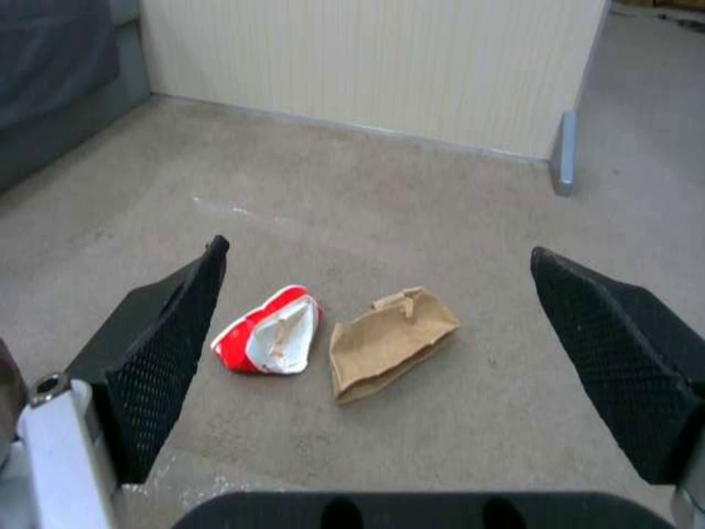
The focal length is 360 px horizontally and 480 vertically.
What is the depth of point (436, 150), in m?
1.020
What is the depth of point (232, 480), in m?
0.419
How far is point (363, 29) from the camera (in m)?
0.960
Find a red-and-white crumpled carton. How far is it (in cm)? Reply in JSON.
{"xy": [269, 339], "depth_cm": 49.8}
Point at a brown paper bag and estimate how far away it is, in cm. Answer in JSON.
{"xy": [385, 341], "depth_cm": 51.8}
